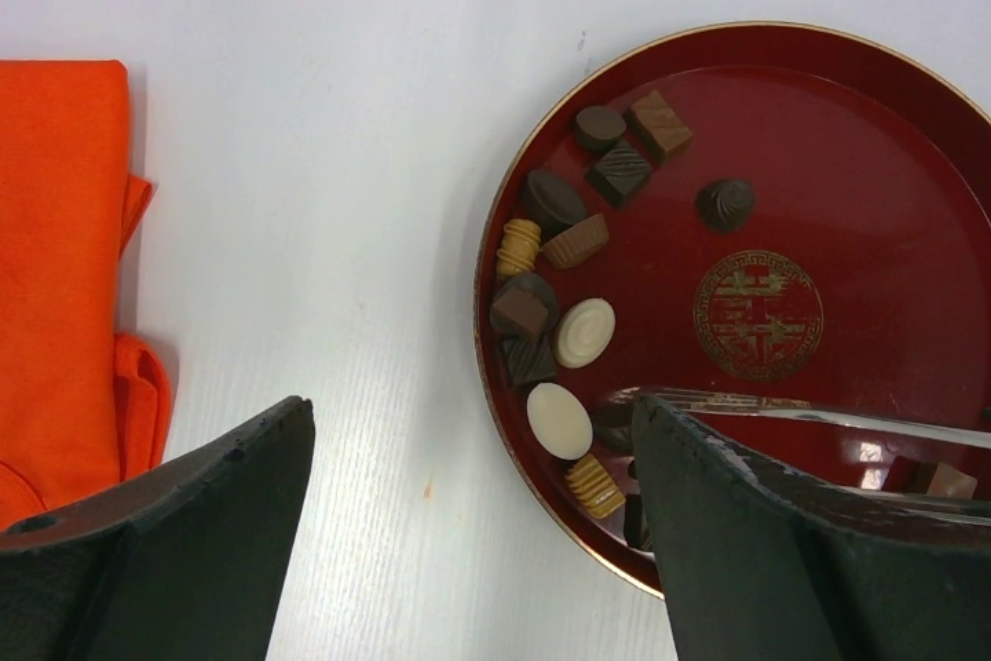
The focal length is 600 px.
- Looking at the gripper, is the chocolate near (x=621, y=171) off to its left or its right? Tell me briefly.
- The chocolate near (x=621, y=171)? right.
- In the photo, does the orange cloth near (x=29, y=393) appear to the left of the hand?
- yes
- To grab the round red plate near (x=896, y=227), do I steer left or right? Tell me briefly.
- The round red plate near (x=896, y=227)? right.
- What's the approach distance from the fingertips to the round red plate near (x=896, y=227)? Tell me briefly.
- 16.6 cm or so.
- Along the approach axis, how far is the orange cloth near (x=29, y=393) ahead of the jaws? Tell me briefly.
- It's 8.2 cm.
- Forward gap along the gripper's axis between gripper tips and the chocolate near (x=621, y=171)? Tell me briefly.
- 17.9 cm from the fingertips.
